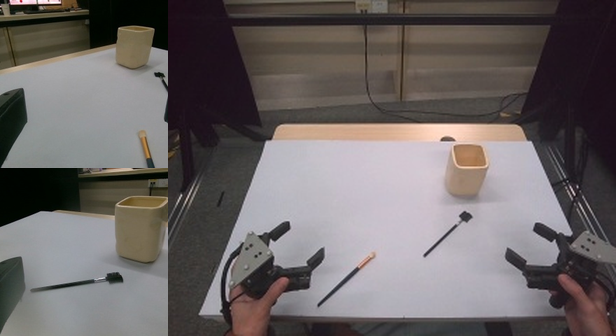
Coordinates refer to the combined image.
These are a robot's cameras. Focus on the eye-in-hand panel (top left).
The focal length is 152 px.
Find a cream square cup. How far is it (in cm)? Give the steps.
Location: (134, 45)
Edge pixels: (116, 45), (150, 49)
Size in the image = √((150 − 116)² + (49 − 45)²) = 34 px
Physical size ≈ 9.8 cm
Distance = focal length × physical size ÷ size in the image = 152 × 9.8 ÷ 34 = 43.8 cm
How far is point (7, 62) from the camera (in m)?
1.45
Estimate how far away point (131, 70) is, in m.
0.44
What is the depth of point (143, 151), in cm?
20.6
